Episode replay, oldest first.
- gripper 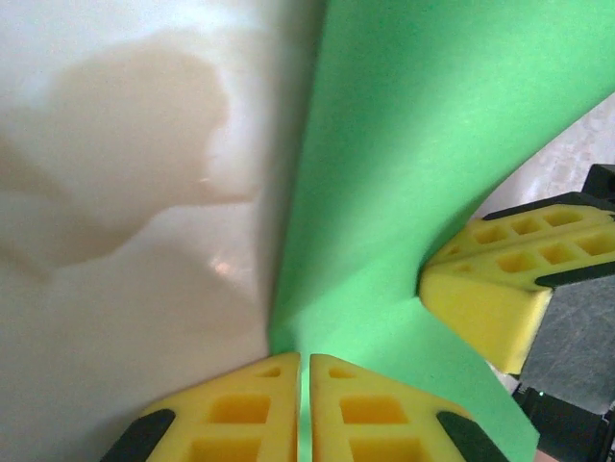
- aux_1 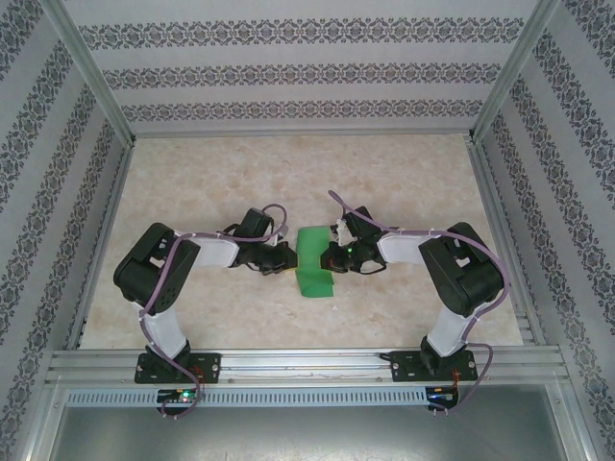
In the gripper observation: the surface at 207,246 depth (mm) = 68
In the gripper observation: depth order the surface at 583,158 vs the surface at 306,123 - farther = surface at 583,158
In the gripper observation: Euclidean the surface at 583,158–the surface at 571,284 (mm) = 276
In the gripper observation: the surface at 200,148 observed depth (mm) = 62
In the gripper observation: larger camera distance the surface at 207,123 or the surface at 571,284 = surface at 571,284
